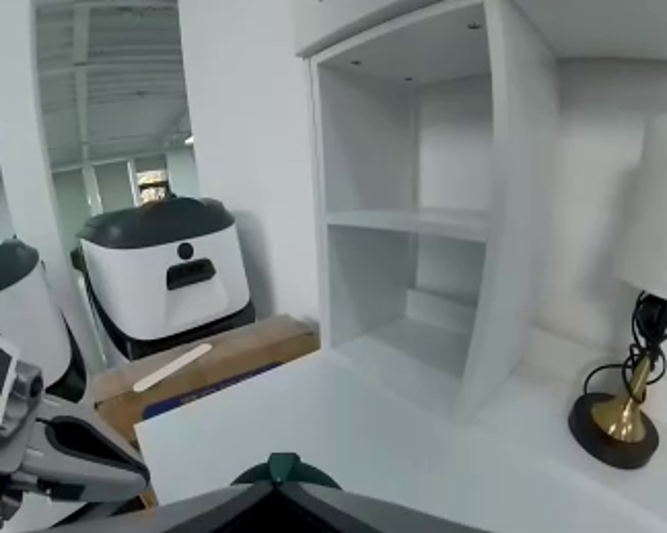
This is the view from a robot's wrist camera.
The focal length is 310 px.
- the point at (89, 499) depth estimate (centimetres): 14.2
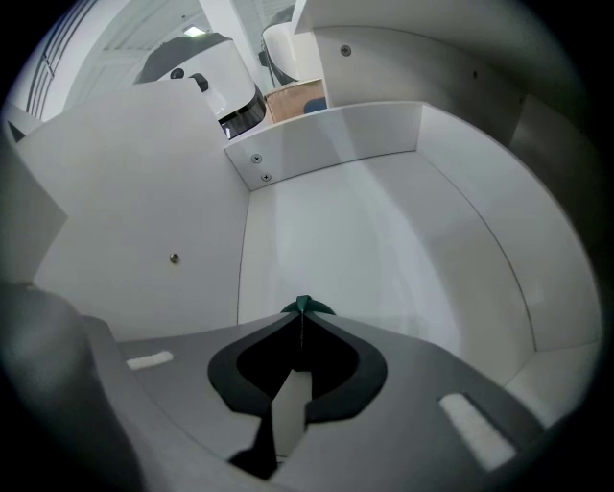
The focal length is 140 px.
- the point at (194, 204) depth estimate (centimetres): 10.4
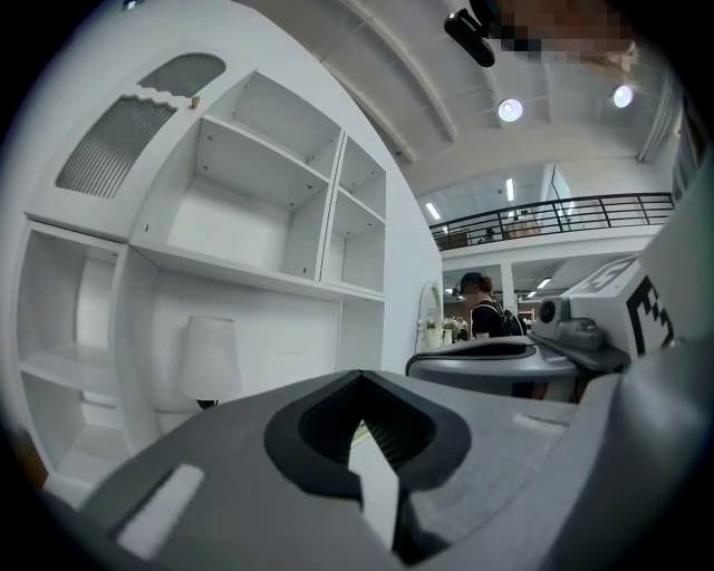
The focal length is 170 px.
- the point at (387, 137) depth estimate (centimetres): 382.0
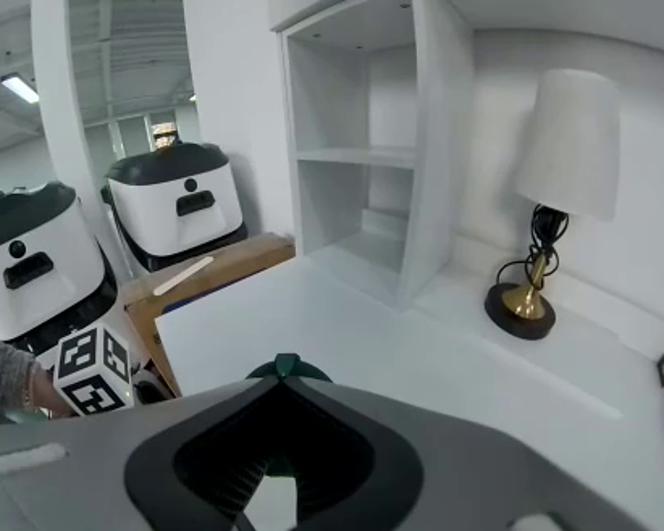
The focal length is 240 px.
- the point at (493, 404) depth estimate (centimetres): 27.8
